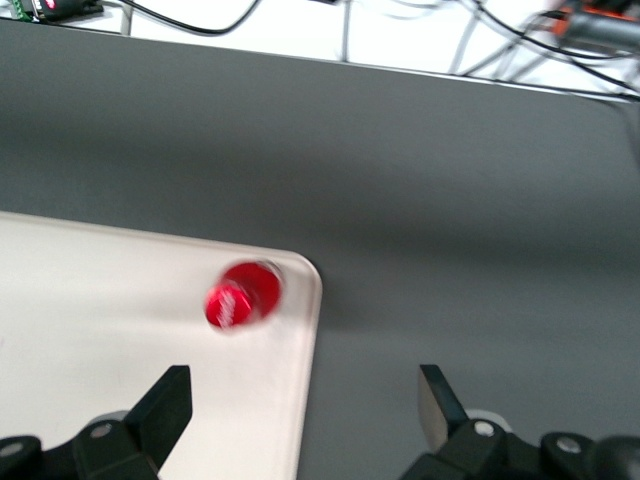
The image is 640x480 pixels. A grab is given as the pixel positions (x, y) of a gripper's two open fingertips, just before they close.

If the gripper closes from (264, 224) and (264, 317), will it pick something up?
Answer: No

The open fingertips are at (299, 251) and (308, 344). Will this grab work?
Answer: No

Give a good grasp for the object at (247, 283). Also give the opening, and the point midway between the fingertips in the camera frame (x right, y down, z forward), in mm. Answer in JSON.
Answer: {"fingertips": [[235, 348], [245, 253]], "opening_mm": 83, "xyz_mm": [-74, 53, 337]}

